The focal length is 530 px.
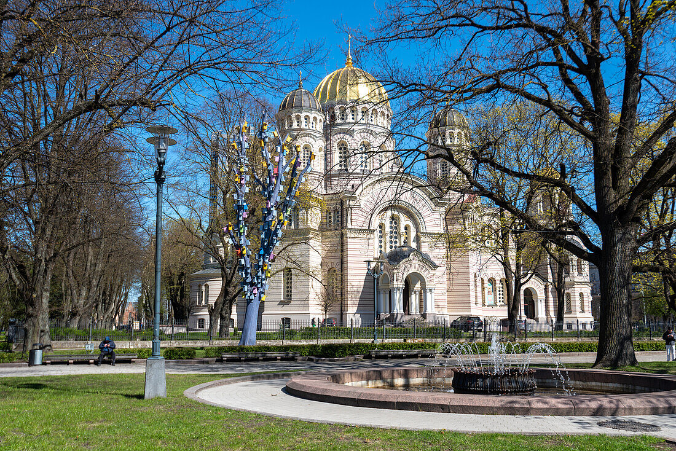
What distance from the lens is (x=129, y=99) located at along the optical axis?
338 inches

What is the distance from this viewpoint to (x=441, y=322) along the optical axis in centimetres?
3909

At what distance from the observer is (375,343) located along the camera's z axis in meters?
24.1

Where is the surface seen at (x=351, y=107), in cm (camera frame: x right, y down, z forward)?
(32, -288, 1286)

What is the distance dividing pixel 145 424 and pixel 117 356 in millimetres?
14348

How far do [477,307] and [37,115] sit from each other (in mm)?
34909

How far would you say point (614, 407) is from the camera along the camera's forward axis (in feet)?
26.6

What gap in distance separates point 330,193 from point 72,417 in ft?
121

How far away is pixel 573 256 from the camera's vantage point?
137 feet

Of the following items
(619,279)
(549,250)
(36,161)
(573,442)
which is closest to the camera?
(573,442)

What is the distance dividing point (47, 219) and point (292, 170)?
32.1ft

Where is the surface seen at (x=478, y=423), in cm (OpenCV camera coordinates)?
(203, 286, 766)

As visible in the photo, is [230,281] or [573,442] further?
[230,281]

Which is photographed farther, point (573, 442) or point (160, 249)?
point (160, 249)

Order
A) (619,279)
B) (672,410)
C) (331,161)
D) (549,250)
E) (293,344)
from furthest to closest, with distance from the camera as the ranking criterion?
(331,161) > (293,344) > (549,250) > (619,279) > (672,410)

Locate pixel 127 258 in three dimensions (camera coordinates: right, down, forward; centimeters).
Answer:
(-1473, 230, 3700)

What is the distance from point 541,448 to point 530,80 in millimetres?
10144

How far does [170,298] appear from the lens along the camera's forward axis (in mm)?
51188

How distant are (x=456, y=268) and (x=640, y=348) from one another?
16108 mm

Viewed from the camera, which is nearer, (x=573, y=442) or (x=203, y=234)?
(x=573, y=442)

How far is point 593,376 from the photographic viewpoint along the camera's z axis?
39.7ft

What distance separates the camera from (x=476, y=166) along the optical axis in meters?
14.2

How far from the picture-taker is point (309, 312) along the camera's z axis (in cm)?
3978
